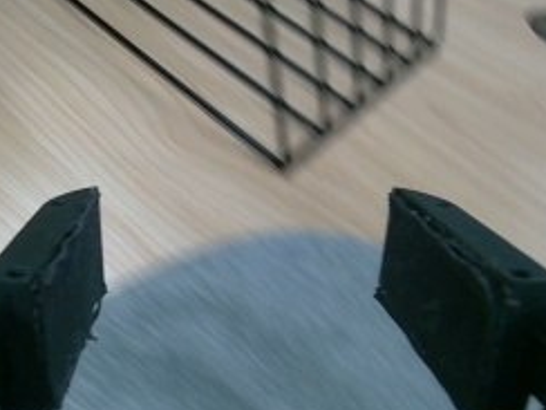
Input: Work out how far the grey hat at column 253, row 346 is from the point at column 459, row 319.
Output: 10.7 cm or so.
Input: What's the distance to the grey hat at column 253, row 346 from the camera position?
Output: I'd say 17.8 cm.
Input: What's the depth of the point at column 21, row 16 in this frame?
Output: 25.6 cm from the camera.
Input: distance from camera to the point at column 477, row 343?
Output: Roughly 7.9 cm from the viewpoint.
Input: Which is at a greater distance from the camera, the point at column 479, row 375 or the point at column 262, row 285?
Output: That's the point at column 262, row 285.
